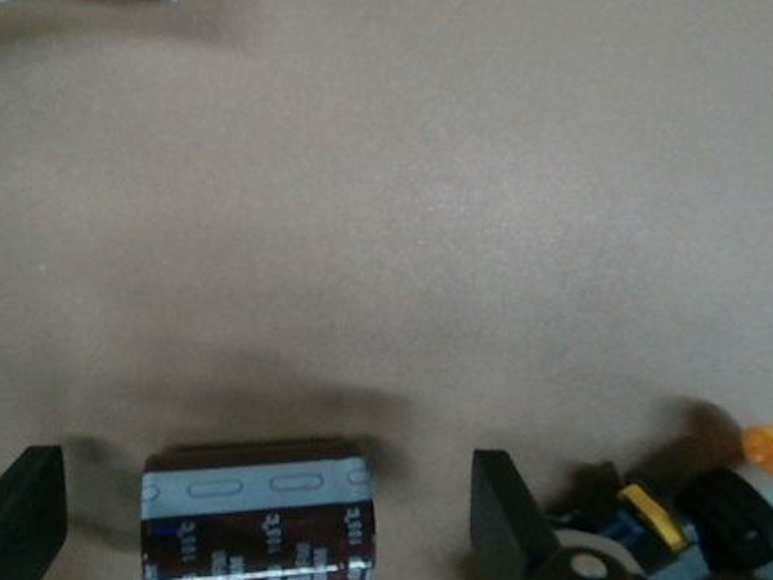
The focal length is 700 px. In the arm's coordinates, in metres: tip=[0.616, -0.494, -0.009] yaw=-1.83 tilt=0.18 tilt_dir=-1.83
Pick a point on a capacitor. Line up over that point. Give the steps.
Capacitor: pixel (258, 535)
Going straight down, the gripper lands at: (268, 489)
Error right in the image ≈ -0.005 m
Error up in the image ≈ 0.007 m, ignoring height (the point only appears below the landing spot because of the viewpoint)
Image right, in the arm's axes = (cos(yaw), sin(yaw)) = (cos(-1.83), sin(-1.83)) = (-0.256, -0.967)
Image up, in the arm's axes = (-sin(yaw), cos(yaw)) = (0.967, -0.256)
Move = error right * image right + error up * image up = -0.005 * (-0.256, -0.967) + 0.007 * (0.967, -0.256) = (0.008, 0.003) m
New position = tip + move = (0.616, -0.494) + (0.008, 0.003) = (0.624, -0.491) m
Distance to move = sqrt(0.008^2 + 0.003^2) = 0.009 m
Already lined up (within 0.02 m)? 0.009 < 0.02, so yes
